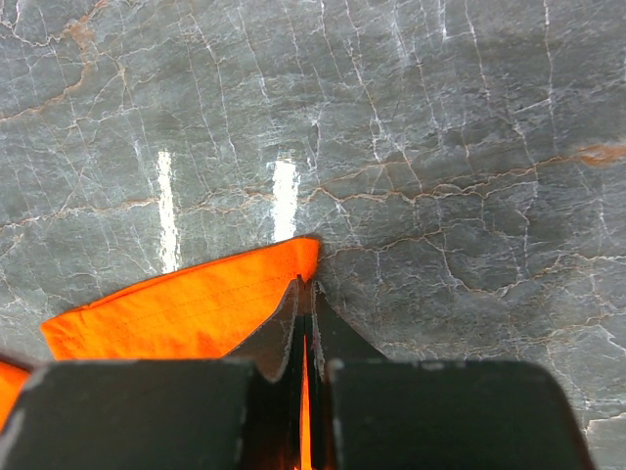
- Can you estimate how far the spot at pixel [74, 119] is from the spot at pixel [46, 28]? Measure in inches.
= 1.4
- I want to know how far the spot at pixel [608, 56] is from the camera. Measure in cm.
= 10.4
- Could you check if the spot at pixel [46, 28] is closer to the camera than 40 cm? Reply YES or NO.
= YES
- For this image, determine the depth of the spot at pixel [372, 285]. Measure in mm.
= 145
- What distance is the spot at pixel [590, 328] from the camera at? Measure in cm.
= 12.5
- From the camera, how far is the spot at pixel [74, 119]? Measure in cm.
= 16.5
